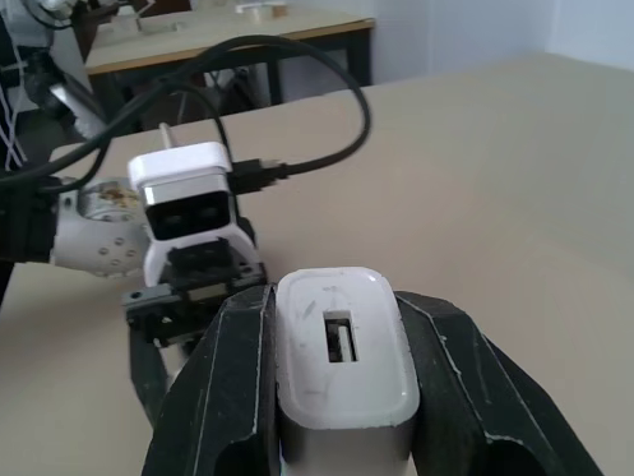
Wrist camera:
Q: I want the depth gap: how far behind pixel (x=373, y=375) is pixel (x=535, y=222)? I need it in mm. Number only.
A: 334
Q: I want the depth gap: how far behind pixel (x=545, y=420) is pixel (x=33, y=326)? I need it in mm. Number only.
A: 283
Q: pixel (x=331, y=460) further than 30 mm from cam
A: Yes
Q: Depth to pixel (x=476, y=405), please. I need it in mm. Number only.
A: 63
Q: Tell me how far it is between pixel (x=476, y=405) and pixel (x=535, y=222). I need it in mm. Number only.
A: 385
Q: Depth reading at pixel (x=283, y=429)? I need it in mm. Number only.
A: 76
